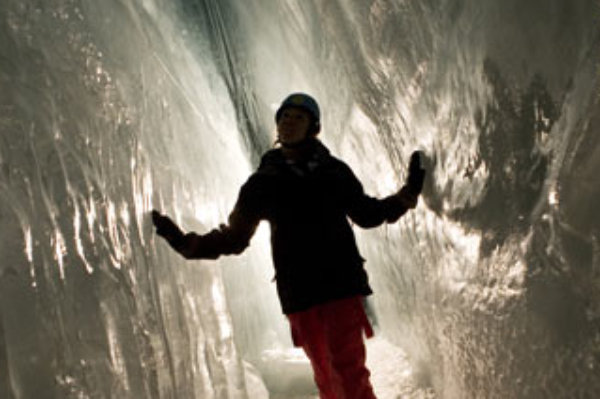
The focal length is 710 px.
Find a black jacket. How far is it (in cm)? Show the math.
Pixel: (303, 226)
Opposite edges: (185, 236), (407, 209)
Apparent span = √((407 - 185)² + (236 - 209)²) = 224 px
Actual span ≈ 101.6 cm
Depth = focal length × actual span / apparent span = 710 × 101.6 / 224 = 322.0 cm
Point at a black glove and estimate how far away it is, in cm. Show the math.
Pixel: (412, 181)
Opposite edges: (407, 207), (420, 151)
Apparent span = √((420 - 407)² + (207 - 151)²) = 57 px
Actual span ≈ 25.6 cm
Depth = focal length × actual span / apparent span = 710 × 25.6 / 57 = 318.9 cm
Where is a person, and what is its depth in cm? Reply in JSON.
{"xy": [318, 270], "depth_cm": 313.0}
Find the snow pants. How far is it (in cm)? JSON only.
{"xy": [345, 379], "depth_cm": 303.7}
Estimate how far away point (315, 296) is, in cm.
310.4
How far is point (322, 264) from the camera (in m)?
3.141
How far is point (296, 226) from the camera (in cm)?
321.8
